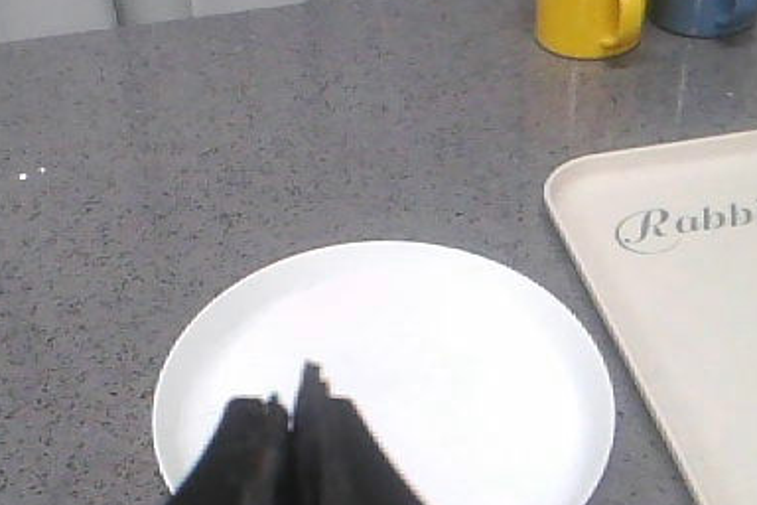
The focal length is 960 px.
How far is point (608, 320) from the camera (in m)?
0.421
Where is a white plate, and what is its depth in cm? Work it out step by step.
Location: (480, 387)
Opposite edges: (182, 335), (610, 443)
Span in pixels = sqrt((610 - 182)^2 + (443 - 335)^2) = 441 px
Actual span ≈ 18.5 cm
Distance from the camera = focal length * actual span / span in pixels = 960 * 18.5 / 441 = 40.3 cm
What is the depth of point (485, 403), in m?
0.407
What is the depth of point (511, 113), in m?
0.574
